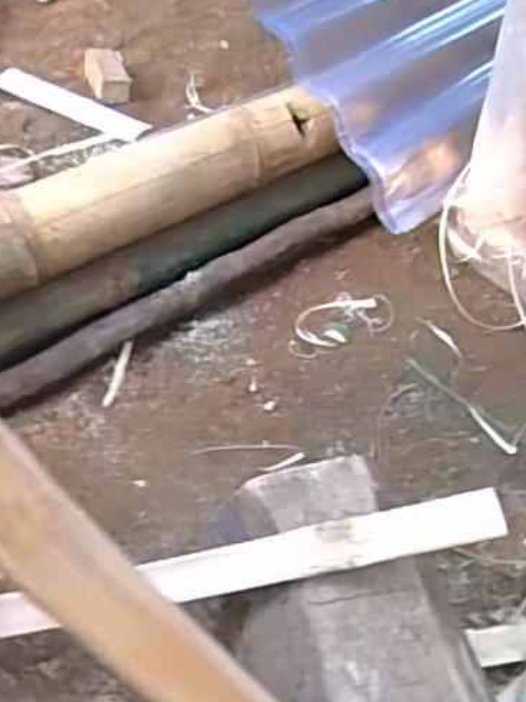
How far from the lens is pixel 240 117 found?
0.742 m

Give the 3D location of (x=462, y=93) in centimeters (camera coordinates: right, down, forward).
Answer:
(19.5, -25.2, 76.4)

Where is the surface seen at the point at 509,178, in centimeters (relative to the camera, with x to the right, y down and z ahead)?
(22.4, -15.7, 71.2)

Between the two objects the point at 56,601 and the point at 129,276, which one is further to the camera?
the point at 129,276

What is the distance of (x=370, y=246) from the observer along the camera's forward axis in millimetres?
838

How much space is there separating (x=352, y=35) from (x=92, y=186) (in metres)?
0.320

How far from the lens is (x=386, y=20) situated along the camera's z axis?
81.1cm

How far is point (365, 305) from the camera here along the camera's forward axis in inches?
30.26

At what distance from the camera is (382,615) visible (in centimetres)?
45.9

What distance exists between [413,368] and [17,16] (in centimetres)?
64.5

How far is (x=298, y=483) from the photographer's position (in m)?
0.507

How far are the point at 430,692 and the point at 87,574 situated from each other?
11.78 inches

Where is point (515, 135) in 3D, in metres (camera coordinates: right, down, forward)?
(0.221, -0.189, 0.684)

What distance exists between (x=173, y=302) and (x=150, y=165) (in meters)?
0.125

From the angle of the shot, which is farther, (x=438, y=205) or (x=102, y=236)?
(x=438, y=205)

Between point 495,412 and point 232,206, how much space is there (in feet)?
1.029

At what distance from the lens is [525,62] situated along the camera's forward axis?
24.90 inches

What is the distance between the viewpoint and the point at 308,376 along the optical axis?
0.726m

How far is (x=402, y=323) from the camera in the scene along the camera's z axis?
0.765 meters

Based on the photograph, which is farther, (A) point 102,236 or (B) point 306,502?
(A) point 102,236

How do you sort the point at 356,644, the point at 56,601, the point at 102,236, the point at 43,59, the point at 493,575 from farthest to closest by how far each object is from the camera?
1. the point at 43,59
2. the point at 102,236
3. the point at 493,575
4. the point at 356,644
5. the point at 56,601

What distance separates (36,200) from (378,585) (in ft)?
1.352

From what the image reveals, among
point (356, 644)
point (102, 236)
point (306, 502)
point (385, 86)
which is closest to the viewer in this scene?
point (356, 644)
